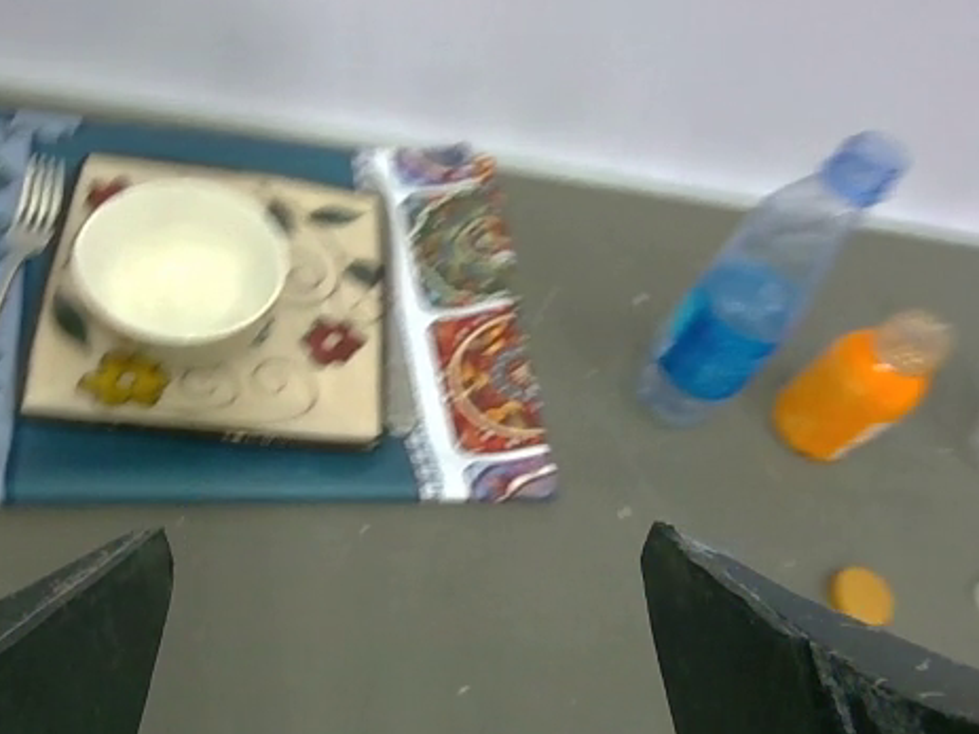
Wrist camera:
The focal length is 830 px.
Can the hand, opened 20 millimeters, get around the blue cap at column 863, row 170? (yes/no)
No.
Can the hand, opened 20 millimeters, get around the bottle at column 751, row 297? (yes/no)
No.
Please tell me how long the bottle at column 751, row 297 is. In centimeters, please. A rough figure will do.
Somewhere around 22 centimeters.
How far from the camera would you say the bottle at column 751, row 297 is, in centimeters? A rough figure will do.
It's about 46 centimeters away.
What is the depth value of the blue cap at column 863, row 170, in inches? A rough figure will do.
Its depth is about 16 inches.
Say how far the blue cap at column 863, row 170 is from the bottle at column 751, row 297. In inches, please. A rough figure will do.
approx 3 inches
